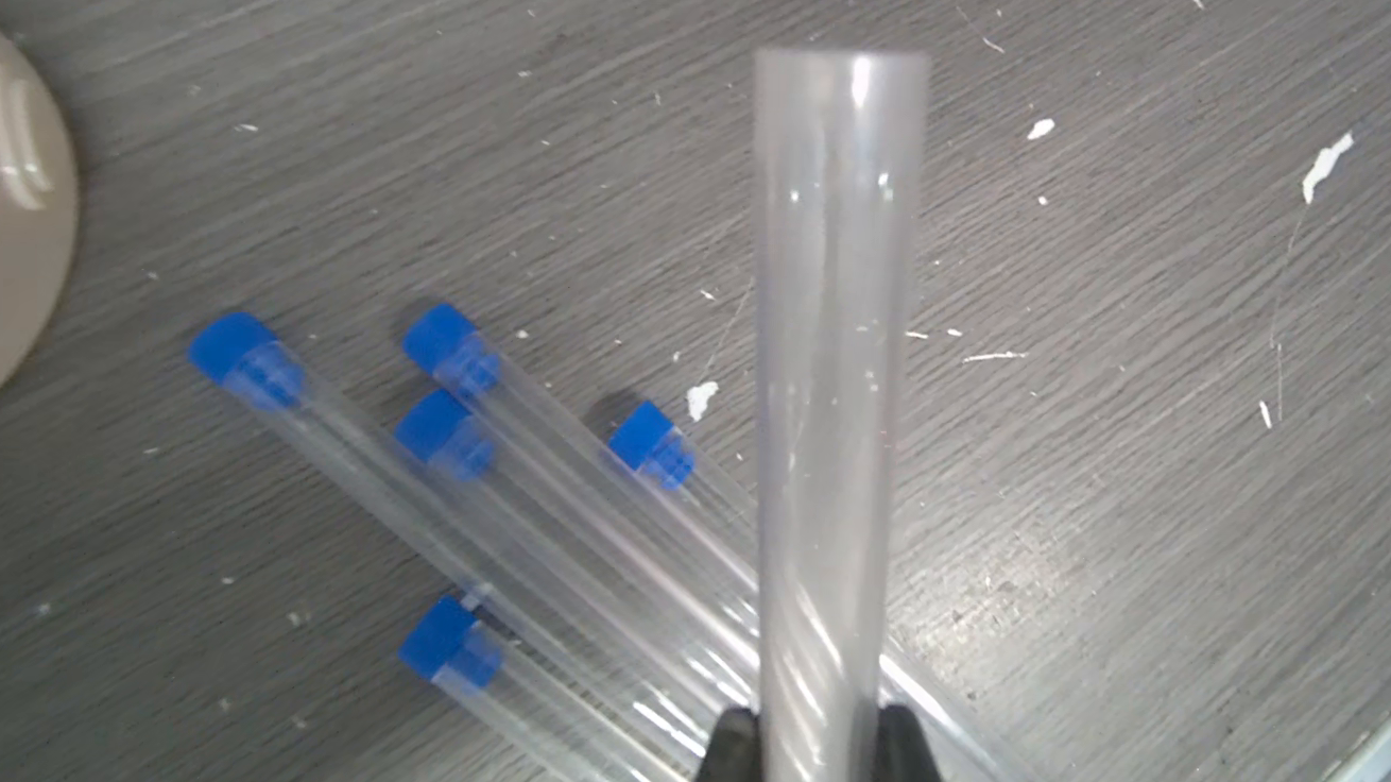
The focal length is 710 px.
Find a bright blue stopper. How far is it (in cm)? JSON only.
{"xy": [441, 436], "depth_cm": 17.2}
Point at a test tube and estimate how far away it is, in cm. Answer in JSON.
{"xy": [597, 746], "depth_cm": 17.8}
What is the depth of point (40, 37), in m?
0.170
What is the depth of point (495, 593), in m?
0.176
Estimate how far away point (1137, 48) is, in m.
0.248
